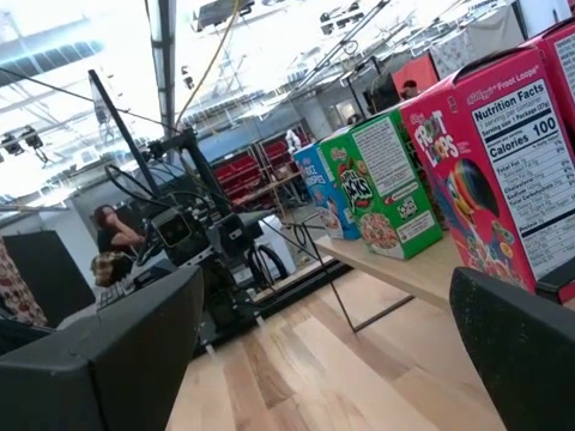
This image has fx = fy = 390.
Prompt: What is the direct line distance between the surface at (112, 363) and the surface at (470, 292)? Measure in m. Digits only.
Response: 0.081

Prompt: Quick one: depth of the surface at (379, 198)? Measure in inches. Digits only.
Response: 12.5

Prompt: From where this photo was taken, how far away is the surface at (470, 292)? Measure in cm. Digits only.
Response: 9.5

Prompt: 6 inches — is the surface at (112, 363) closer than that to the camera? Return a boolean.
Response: True

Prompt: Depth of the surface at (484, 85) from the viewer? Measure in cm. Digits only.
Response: 17.3

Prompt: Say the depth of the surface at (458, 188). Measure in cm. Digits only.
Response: 20.8

